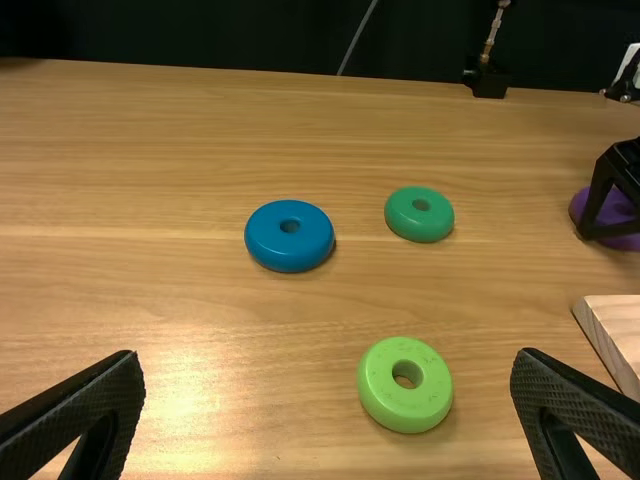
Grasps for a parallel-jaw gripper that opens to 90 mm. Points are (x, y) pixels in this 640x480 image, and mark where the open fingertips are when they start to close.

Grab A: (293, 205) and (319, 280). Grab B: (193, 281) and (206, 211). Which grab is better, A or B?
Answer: A

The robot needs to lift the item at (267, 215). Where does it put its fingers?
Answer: [[232, 240], [345, 243]]

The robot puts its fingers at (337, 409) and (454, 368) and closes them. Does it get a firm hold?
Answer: Yes

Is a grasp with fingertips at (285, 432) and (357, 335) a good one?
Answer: No

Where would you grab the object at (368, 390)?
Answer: [[343, 358], [464, 425]]

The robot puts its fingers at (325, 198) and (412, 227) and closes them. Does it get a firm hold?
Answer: No

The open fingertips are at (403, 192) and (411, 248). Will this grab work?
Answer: Yes

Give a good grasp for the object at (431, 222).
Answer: [[372, 206], [464, 233]]

